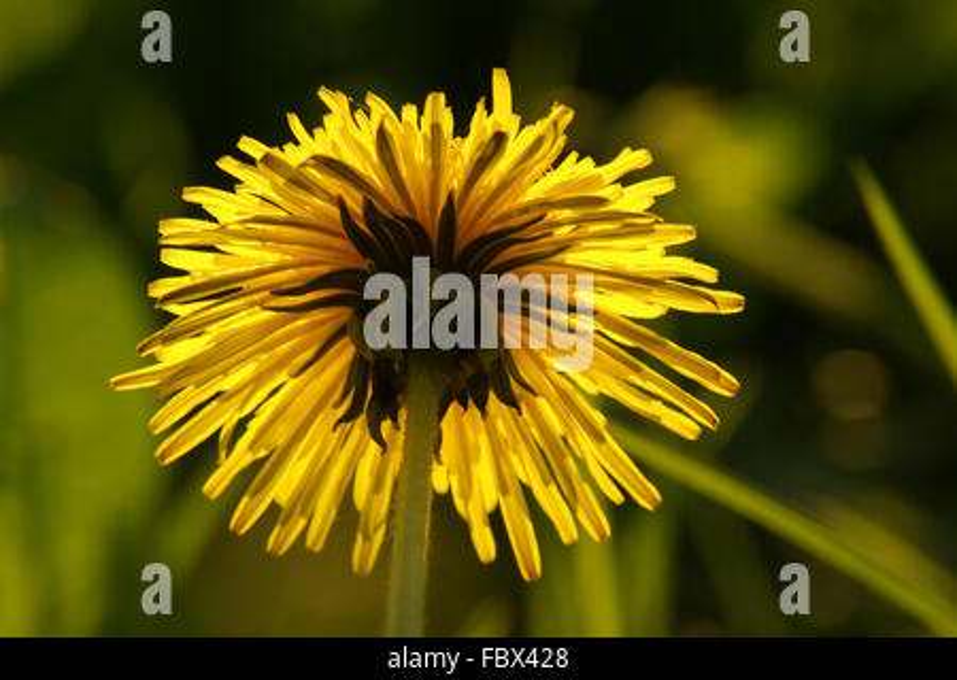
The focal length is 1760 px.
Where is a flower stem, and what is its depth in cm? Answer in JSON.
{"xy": [413, 502], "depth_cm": 11.9}
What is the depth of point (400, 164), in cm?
12.9
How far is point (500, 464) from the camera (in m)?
0.14
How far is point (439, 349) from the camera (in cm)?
12.7
